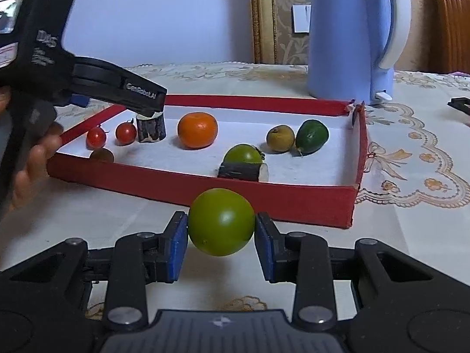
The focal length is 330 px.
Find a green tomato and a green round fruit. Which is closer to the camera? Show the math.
Green tomato: at (244, 155), depth ≈ 27.6 cm
Green round fruit: at (221, 222), depth ≈ 13.2 cm
Comparison: 13.2 < 27.6
Closer: green round fruit
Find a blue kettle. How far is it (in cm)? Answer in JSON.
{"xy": [355, 25], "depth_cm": 42.3}
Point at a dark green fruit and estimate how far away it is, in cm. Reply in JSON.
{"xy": [311, 137], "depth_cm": 31.8}
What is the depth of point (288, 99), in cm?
39.0
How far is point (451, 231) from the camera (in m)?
0.19
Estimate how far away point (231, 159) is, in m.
0.28
